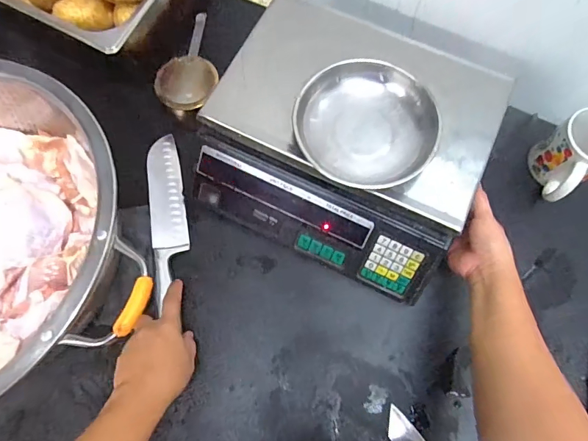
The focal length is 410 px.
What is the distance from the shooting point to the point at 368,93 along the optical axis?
0.489 m

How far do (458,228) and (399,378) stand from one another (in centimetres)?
20.5

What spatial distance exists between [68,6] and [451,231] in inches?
21.68

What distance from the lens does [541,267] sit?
0.563m

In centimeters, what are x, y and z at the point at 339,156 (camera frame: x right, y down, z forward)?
(5.4, -7.6, 47.7)

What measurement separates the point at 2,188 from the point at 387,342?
1.608ft

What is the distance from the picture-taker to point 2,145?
0.517m

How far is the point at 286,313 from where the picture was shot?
0.535 metres

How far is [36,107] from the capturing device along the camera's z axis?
0.504 meters

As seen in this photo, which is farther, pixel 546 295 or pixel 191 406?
pixel 546 295

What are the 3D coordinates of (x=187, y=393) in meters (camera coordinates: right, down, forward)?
(-0.128, 0.209, 0.507)

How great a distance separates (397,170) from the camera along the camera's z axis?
0.468m

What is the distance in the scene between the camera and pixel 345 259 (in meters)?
0.525

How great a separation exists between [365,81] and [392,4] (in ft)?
0.704

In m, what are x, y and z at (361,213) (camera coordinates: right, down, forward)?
(0.083, -0.009, 0.493)

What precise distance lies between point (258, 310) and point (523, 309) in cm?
30.5

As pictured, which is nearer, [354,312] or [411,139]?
[411,139]

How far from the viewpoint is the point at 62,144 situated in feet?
1.597

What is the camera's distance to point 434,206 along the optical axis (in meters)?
0.461

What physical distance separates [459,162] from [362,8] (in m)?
0.329

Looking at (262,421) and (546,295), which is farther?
(546,295)
